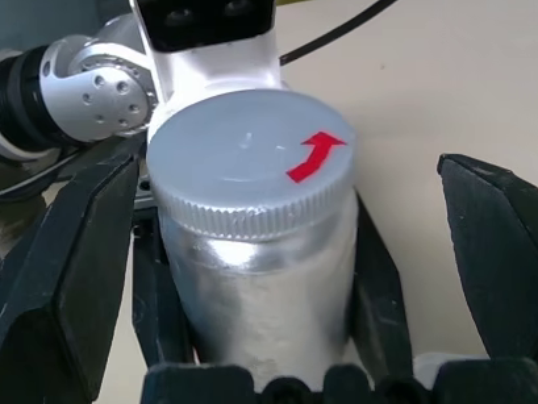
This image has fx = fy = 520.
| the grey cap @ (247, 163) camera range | 12 centimetres |
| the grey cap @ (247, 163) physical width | 5 centimetres |
